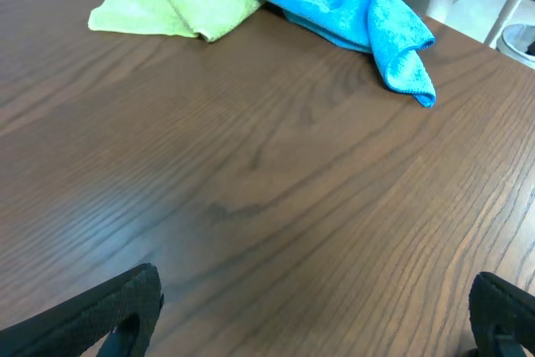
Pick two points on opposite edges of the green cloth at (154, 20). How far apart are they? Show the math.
Actual size: about 17.9 cm
Edge pixels: (88, 20), (243, 20)
Apparent size = 243 - 88 = 155 px
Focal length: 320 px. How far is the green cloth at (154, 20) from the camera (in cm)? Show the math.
Depth = focal length * actual size / apparent size = 320 * 17.9 / 155 = 37.0 cm
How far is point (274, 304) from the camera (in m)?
0.217
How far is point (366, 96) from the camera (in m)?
0.346
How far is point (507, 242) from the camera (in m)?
0.260
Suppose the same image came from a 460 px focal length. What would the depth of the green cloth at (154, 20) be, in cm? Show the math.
Depth = focal length * actual size / apparent size = 460 * 17.9 / 155 = 53.1 cm
